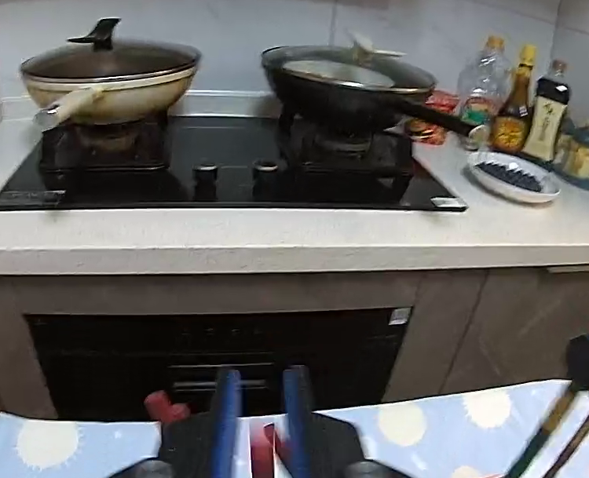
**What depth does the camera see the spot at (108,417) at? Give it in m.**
roughly 0.756 metres

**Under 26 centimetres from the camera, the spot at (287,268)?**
no

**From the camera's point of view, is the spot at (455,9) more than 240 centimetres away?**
no

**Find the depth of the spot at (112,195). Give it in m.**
roughly 0.675 metres

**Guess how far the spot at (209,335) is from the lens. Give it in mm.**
roughly 690 millimetres

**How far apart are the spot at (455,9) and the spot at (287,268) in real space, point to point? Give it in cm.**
roughly 86.0 centimetres

